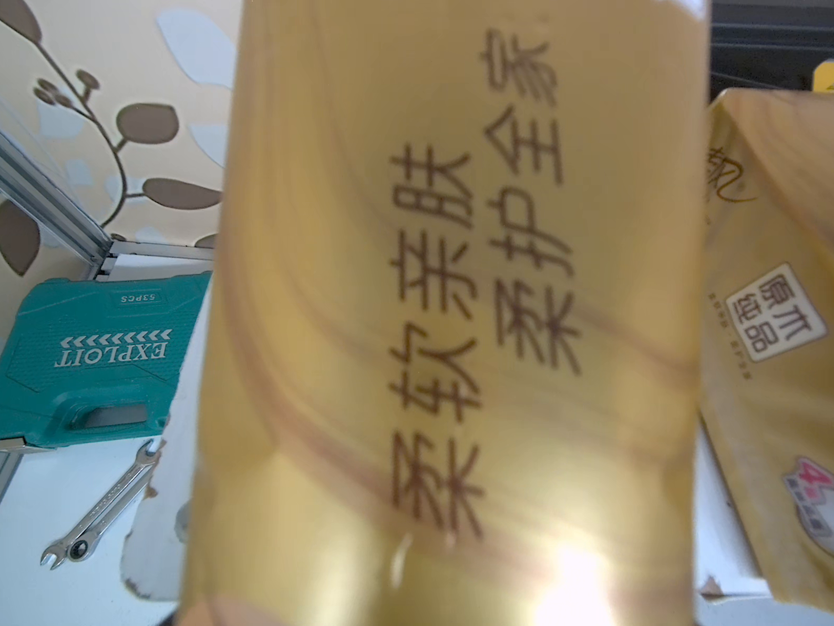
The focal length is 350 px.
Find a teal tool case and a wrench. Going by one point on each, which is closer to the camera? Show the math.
Teal tool case: pixel (96, 345), depth: about 41.4 cm
Wrench: pixel (58, 551), depth: about 37.2 cm
Comparison: 37.2 < 41.4
Answer: wrench
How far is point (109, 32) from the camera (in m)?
0.315
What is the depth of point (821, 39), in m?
0.151
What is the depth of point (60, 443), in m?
0.389
